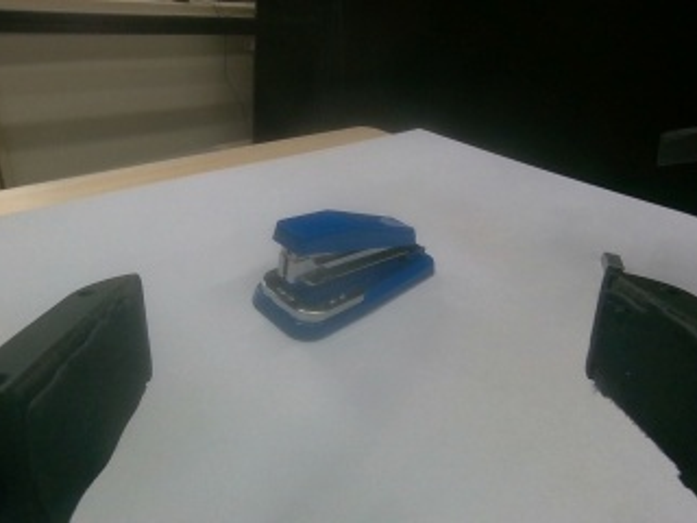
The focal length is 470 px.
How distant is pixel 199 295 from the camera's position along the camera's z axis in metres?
0.29

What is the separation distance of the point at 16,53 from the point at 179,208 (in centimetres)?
117.7

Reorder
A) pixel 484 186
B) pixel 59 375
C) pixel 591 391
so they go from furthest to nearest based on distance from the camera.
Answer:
1. pixel 484 186
2. pixel 591 391
3. pixel 59 375

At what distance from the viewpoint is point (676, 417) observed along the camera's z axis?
7.4 centimetres

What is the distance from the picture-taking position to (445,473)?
0.21 m

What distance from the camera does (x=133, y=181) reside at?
469 millimetres

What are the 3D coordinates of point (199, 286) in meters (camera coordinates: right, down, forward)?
(-0.096, 0.016, 0.297)

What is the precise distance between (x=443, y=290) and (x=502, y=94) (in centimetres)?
65.3

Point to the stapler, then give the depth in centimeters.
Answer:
(345,271), 29.1 centimeters

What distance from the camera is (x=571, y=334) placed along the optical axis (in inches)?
12.23

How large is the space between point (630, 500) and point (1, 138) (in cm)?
152.3

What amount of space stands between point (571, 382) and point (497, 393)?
4.9 cm

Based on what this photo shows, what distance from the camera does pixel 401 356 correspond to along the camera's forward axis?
26.8cm

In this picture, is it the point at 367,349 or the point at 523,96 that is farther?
the point at 523,96

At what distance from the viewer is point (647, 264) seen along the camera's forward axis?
0.41 metres

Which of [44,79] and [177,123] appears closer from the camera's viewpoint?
[44,79]

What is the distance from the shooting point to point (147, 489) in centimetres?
17.8

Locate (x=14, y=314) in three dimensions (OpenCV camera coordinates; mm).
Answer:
(-186, 30, 249)
